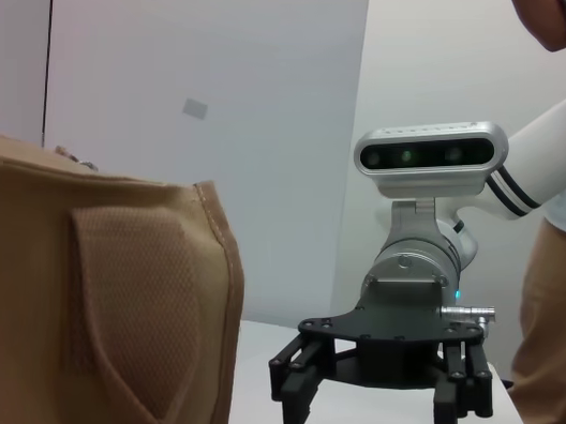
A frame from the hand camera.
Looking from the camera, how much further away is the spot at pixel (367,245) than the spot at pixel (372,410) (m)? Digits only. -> 1.402
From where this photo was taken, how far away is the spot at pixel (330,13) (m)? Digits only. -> 0.807
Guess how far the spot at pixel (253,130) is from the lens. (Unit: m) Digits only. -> 0.837
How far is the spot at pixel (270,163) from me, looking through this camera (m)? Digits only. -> 0.840
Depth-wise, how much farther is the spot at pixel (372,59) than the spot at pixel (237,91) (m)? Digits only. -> 1.118
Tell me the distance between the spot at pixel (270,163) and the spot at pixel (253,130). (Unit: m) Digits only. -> 0.048
